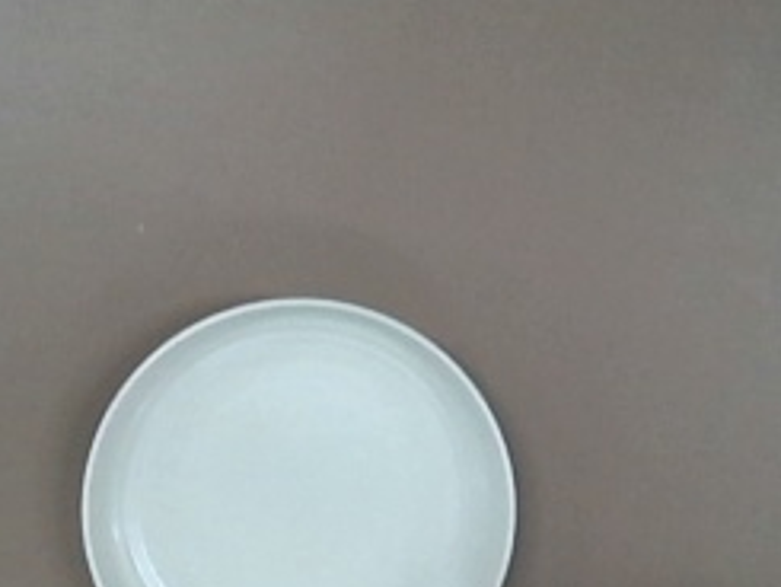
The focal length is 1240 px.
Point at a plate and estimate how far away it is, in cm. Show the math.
Position in the image: (301, 492)
Edges: (84, 512), (514, 512)
Span in pixels = 514 - 84 = 430 px
Actual span ~ 19.9 cm
Distance = focal length * actual span / span in pixels = 1240 * 19.9 / 430 = 57.4 cm
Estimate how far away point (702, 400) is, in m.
0.589
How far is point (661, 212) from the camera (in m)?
0.581
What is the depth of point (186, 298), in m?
0.580
